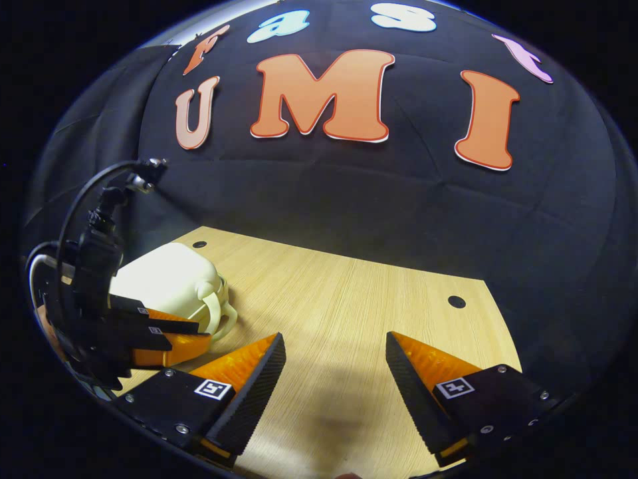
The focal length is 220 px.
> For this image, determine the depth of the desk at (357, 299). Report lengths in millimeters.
490 millimeters
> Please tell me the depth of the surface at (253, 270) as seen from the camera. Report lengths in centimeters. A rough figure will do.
57 centimeters
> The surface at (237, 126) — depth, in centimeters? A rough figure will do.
50 centimeters
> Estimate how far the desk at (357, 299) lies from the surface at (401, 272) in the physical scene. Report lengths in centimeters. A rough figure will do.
19 centimeters
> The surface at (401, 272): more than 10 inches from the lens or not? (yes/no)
yes
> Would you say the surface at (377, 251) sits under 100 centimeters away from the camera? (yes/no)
yes
